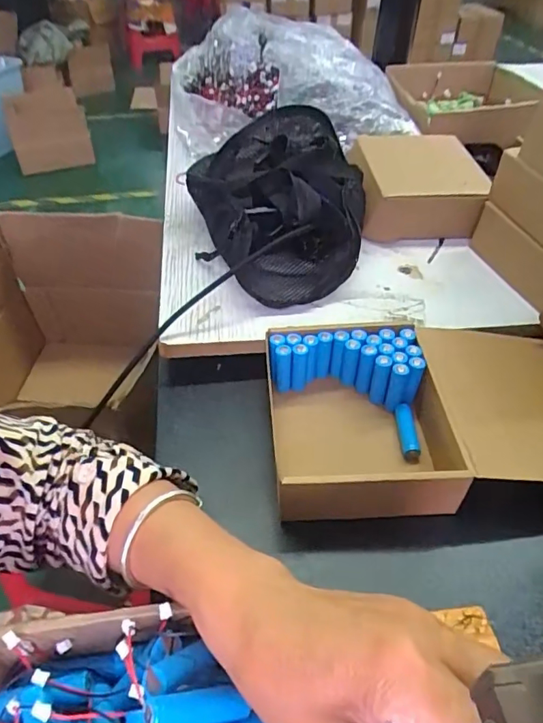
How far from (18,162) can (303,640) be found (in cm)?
273.4

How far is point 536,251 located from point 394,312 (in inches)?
8.45

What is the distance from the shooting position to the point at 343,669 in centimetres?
16.9

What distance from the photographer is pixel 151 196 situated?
2.238 m

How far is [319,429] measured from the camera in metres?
0.437

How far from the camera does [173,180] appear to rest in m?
0.675

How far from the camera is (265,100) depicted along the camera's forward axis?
795 mm

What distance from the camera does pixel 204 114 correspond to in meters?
0.729

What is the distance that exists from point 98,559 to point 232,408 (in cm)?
18.7

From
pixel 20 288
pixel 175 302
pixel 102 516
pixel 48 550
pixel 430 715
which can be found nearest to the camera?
pixel 430 715

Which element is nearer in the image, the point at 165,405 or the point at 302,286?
the point at 165,405

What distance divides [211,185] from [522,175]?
1.095 feet

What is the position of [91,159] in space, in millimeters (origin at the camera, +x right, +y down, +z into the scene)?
(-818, -919, 2280)

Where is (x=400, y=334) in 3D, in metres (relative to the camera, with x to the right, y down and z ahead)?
(0.114, -0.024, 0.444)

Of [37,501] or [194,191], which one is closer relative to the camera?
[37,501]

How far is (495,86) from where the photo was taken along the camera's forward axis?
90.5 cm

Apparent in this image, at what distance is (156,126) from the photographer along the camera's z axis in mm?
2546

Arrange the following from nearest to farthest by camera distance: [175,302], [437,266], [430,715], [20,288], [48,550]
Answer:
1. [430,715]
2. [48,550]
3. [175,302]
4. [437,266]
5. [20,288]

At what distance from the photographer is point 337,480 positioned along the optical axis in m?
0.337

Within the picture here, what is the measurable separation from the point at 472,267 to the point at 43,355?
691 millimetres

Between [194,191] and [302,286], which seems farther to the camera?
[194,191]

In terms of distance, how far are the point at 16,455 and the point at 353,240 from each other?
14.31 inches

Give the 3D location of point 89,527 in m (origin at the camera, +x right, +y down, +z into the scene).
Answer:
(-0.106, 0.096, 0.289)
